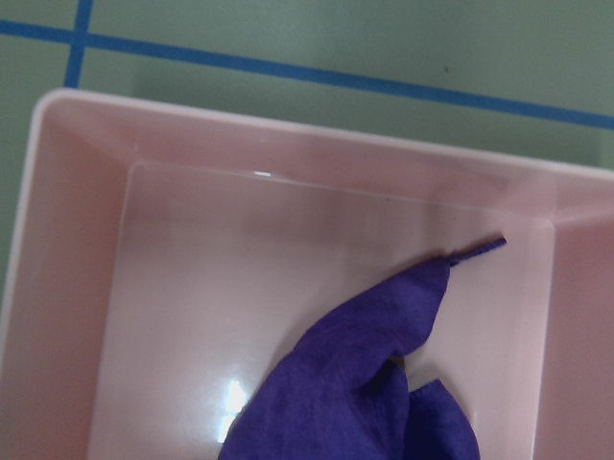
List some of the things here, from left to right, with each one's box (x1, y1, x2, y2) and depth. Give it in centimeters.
pink plastic bin: [0, 90, 614, 460]; 30.2 cm
purple cloth: [219, 239, 505, 460]; 27.5 cm

